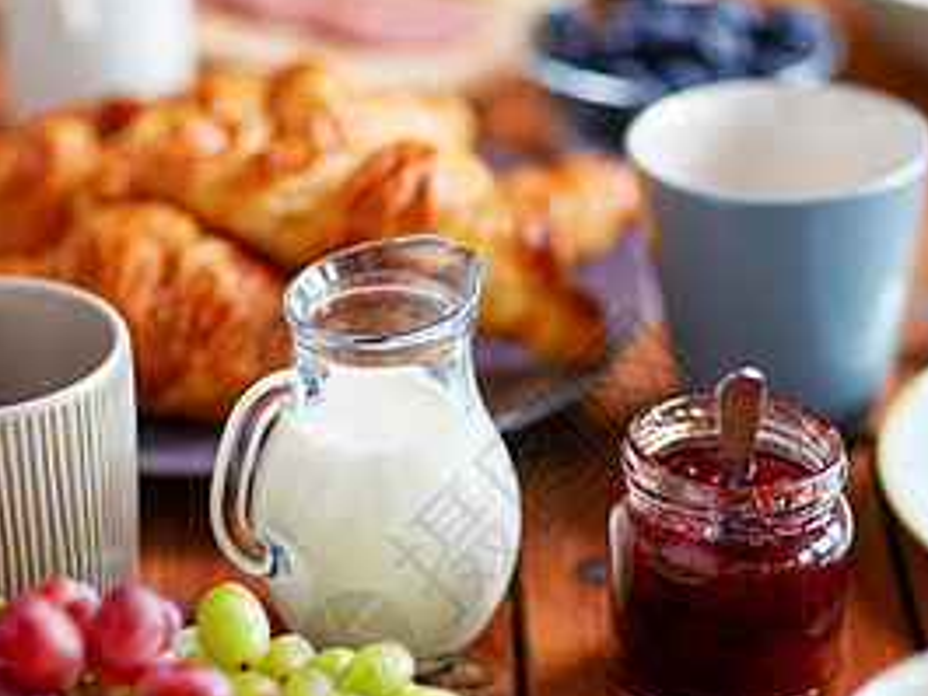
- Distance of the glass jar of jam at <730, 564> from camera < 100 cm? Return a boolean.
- True
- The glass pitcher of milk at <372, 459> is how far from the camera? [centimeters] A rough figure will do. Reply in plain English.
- The glass pitcher of milk at <372, 459> sits 85 cm from the camera.
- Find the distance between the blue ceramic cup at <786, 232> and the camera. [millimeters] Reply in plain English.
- The blue ceramic cup at <786, 232> appears at a camera distance of 958 mm.
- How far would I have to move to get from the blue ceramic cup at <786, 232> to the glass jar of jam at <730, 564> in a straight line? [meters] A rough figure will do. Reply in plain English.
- Measured point to point, the blue ceramic cup at <786, 232> and the glass jar of jam at <730, 564> are 0.16 m apart.
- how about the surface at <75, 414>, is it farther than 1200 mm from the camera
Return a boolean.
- False
